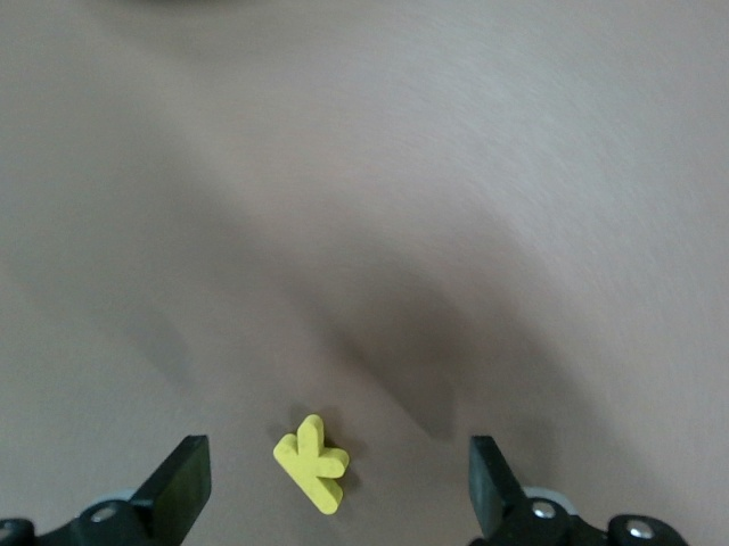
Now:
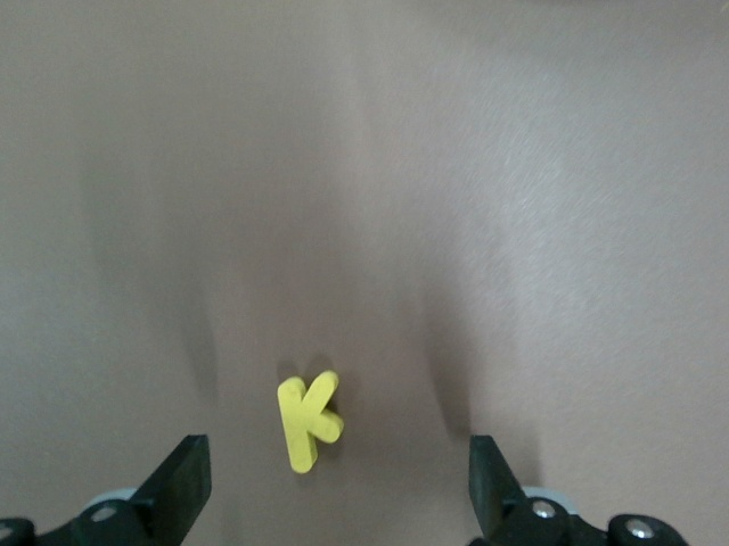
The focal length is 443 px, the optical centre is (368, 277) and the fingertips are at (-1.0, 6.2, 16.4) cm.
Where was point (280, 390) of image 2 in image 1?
[276, 453]
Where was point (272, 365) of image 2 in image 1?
[263, 434]
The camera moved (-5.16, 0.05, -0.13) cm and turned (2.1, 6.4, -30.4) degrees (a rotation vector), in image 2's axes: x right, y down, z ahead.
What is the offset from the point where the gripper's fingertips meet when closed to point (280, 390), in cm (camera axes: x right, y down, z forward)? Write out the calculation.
Match in image 1: (276, 453)
Lens distortion: small
With the camera's turn undone = (276, 453) rotated by (-2.1, -6.4, 30.4) degrees = (137, 391)
Shift in x = 137 - 280 = -143 px
Pixels from centre = 137 - 368 = -231 px
Depth = (focal length * move right - pixels from centre * move ahead) / shift = (443 * (-5.16) - (-231) * (-0.13)) / (-143) = (-2285.88 - 30.03) / (-143) = -2315.91 / (-143) = 16.2 cm
Right of the camera = (x - centre x) * depth / focal length = (280 - 368) * 16.2 / 443 = -3.2 cm
Down from the camera = (y - centre y) * depth / focal length = (390 - 277) * 16.2 / 443 = 4.1 cm
From the fingertips = (right, down, depth) - fingertips = (-3.2, 4.1, 16.2) - (-1.0, 6.2, 16.4) = (-2.2, -2.1, -0.2) cm
Is that point where the fingertips would close? no
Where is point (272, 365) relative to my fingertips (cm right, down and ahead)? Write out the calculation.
Match in image 1: (263, 434)
Lens distortion: small
With the camera's turn undone = (263, 434) rotated by (-2.1, -6.4, 30.4) degrees = (136, 366)
Shift in x = 136 - 272 = -136 px
Pixels from centre = 136 - 368 = -232 px
Depth = (focal length * move right - pixels from centre * move ahead) / shift = (443 * (-5.16) - (-232) * (-0.13)) / (-136) = (-2285.88 - 30.16) / (-136) = -2316.04 / (-136) = 17.0 cm
Right of the camera = (x - centre x) * depth / focal length = (272 - 368) * 17.0 / 443 = -3.7 cm
Down from the camera = (y - centre y) * depth / focal length = (365 - 277) * 17.0 / 443 = 3.4 cm
From the fingertips = (right, down, depth) - fingertips = (-3.7, 3.4, 17.0) - (-1.0, 6.2, 16.4) = (-2.7, -2.8, 0.6) cm
Is that point where the fingertips would close? no
